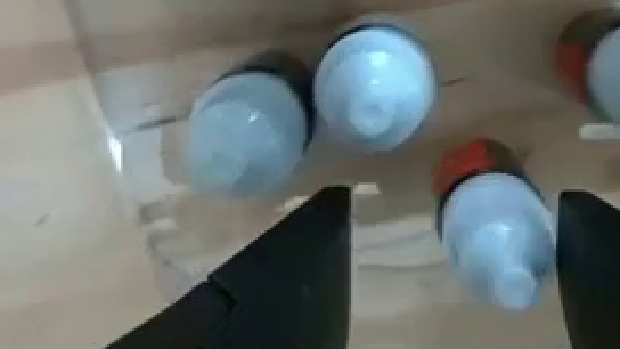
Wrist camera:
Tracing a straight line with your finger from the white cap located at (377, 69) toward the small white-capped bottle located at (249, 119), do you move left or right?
left
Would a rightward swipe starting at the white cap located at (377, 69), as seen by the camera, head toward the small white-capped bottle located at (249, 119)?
no
